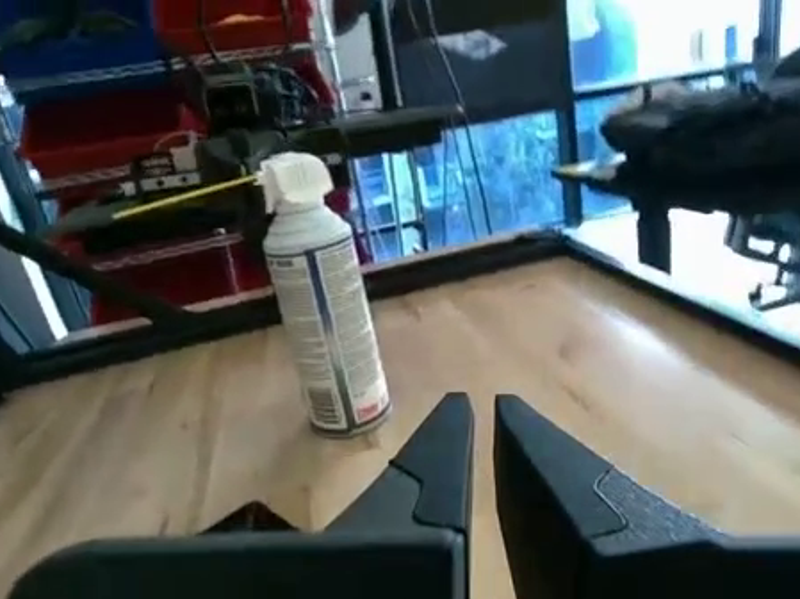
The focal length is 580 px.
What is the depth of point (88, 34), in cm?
191.5
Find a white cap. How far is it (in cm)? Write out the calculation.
Location: (298, 184)
Edge pixels: (261, 188), (327, 173)
Span in pixels = √((327 - 261)² + (188 - 173)²) = 68 px
Physical span ≈ 4.8 cm
Distance from the camera = focal length × physical span / span in pixels = 580 × 4.8 / 68 = 40.9 cm
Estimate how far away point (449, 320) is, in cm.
64.1
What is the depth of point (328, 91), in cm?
190.5
